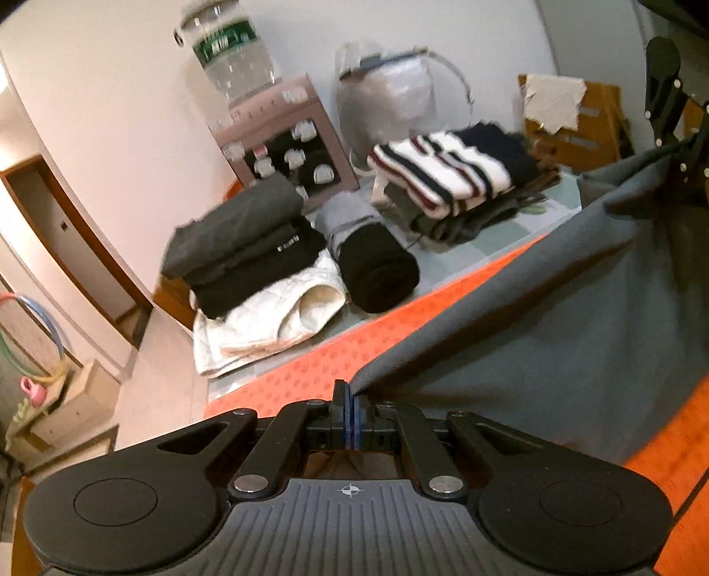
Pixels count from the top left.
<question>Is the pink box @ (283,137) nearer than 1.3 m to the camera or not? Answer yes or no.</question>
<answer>yes</answer>
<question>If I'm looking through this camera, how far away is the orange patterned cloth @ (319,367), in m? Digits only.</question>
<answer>0.441</answer>
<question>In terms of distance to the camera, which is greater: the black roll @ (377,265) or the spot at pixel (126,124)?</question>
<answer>spot at pixel (126,124)</answer>
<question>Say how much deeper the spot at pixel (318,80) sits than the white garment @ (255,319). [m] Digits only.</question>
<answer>0.317</answer>
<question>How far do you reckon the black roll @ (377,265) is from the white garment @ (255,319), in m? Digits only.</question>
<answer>0.198</answer>
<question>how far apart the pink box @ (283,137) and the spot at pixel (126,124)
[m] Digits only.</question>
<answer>0.561</answer>
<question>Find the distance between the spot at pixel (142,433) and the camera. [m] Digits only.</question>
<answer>1.700</answer>
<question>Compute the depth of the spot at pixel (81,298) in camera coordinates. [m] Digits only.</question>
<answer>2.013</answer>
